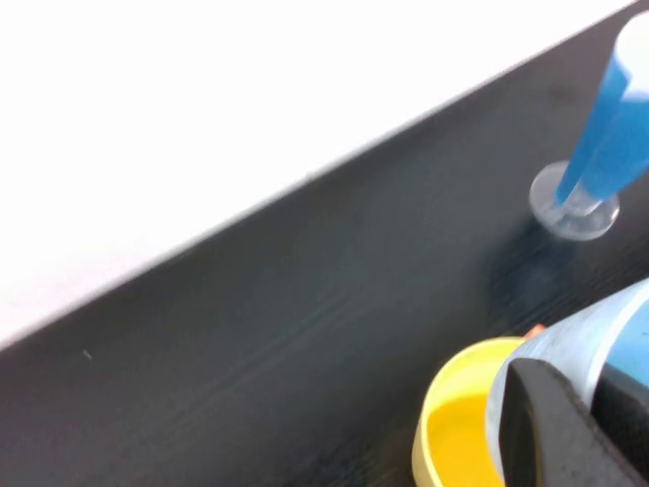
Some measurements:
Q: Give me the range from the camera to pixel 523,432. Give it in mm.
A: 103 mm.
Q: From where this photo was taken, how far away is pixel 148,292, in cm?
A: 35.8 cm.
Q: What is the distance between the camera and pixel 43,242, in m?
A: 0.302 m.
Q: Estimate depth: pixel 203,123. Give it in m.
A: 0.307 m.
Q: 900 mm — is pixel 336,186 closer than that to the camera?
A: Yes.
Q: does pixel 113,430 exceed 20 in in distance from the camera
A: No.
